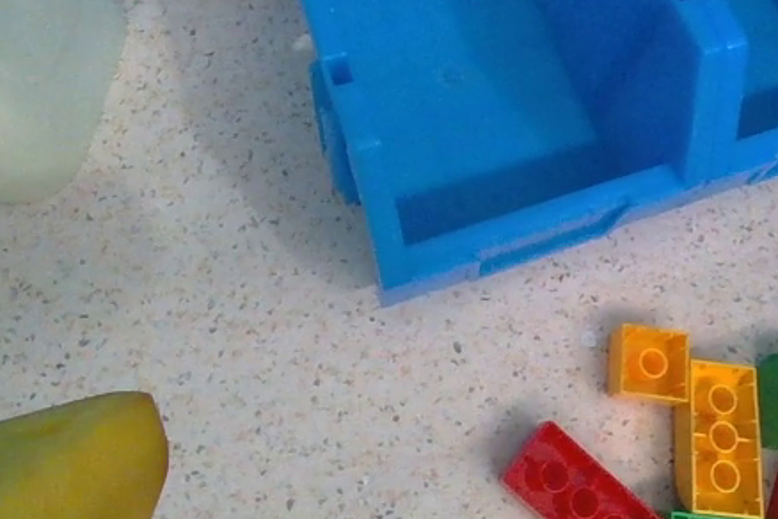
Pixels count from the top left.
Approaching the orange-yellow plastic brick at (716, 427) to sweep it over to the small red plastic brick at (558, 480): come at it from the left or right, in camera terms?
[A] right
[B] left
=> [A]
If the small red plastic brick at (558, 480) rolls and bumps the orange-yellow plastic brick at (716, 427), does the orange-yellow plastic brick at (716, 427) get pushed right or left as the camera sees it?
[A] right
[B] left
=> [A]
